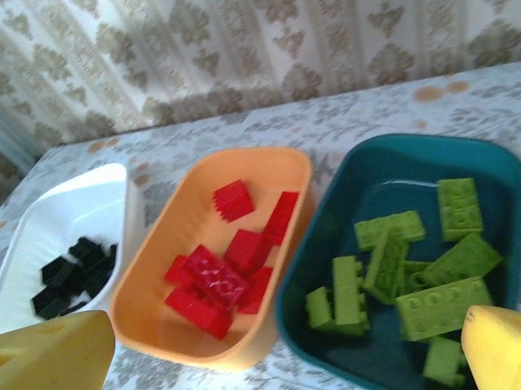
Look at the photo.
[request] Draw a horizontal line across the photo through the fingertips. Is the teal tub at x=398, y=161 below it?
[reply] No.
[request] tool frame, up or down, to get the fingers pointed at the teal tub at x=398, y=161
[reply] Down.
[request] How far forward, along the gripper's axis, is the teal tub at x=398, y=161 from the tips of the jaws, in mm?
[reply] 292 millimetres.
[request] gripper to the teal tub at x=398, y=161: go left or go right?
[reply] Right.
